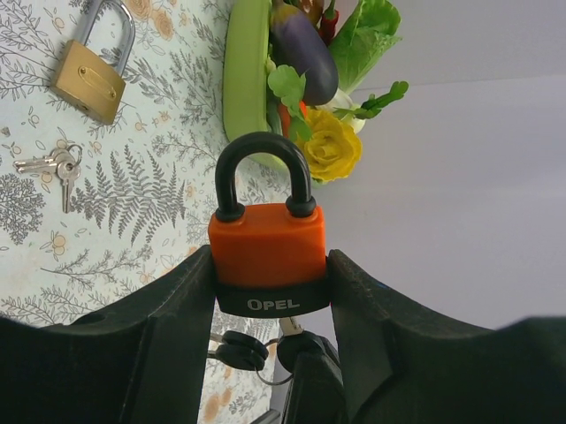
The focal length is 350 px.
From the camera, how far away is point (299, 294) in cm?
13.1

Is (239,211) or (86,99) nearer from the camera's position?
(239,211)

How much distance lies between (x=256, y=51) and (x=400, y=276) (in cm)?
50.0

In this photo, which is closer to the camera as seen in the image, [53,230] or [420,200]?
[53,230]

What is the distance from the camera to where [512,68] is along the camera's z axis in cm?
66.5

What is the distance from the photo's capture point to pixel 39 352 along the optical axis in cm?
4.3

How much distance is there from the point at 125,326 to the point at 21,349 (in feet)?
0.09

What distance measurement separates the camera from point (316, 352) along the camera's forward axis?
15.5cm

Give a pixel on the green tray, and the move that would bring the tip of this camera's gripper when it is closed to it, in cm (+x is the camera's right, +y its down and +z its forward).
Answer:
(243,79), offset (-4.1, -19.6, 30.6)

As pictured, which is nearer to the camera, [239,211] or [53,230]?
[239,211]

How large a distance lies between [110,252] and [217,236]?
0.811 feet

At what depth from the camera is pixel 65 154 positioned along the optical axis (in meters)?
0.28

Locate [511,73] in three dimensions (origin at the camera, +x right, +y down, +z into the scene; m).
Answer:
(0.469, -0.282, 0.683)

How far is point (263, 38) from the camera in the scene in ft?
1.42

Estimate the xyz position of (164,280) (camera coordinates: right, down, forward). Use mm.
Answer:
(-34, 20, 104)

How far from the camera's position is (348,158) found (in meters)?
0.57

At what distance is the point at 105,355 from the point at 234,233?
0.243ft

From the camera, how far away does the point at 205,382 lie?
0.49 meters
